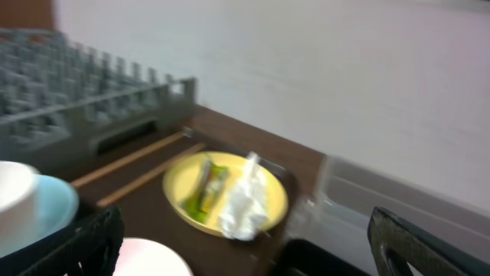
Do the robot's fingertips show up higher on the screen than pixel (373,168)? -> no
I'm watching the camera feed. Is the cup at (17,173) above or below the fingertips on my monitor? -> above
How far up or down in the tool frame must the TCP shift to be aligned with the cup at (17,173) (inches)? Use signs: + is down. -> 2.0
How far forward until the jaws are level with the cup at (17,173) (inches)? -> 4.5
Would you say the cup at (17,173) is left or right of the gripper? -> left
